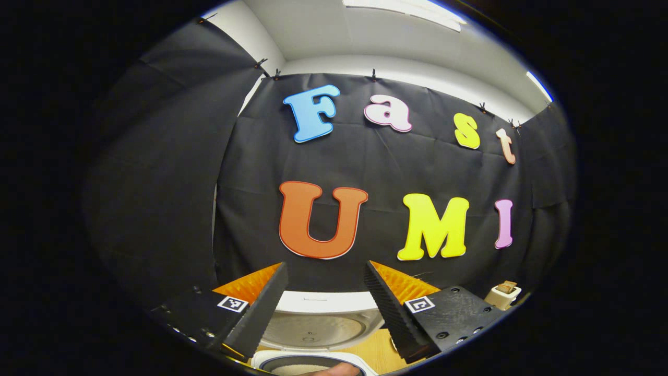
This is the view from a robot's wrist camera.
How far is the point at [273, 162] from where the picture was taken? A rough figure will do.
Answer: 60 centimetres
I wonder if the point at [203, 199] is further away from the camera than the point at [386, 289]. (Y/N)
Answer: Y
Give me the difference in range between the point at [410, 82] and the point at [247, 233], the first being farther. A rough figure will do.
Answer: 17 centimetres
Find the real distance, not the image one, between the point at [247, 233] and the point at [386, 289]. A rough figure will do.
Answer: 57 centimetres
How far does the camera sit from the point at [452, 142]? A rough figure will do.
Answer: 60 centimetres
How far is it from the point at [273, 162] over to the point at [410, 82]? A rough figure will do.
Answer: 89 centimetres
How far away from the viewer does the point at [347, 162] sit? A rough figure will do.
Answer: 60 centimetres
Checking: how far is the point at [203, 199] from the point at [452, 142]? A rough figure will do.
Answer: 106 centimetres
